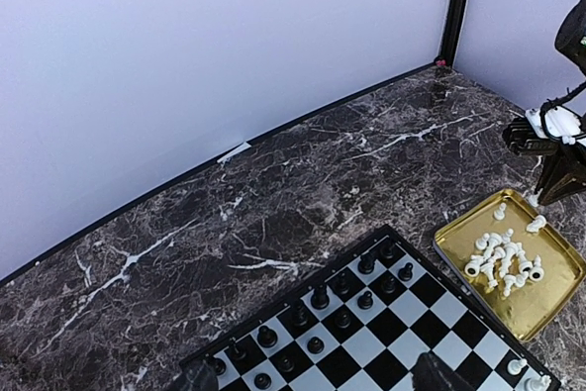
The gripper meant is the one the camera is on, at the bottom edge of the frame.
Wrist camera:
Relative move from jaws to the board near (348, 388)? No need to be exact.
Answer: 3 centimeters to the right; 18 centimeters down; 12 centimeters forward
What's the camera depth reading for the white pawn near (500, 213)? No need to be exact.
Answer: 41 centimeters
Under 60 centimeters from my fingertips to the gold tray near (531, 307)?
Answer: yep
Suppose you drive the end effector forward by 38 centimeters. Would you still come up short of the black chessmen near (320, 300)?
Answer: nope
Align with the white pawn near (500, 213): left or right?
Answer: right
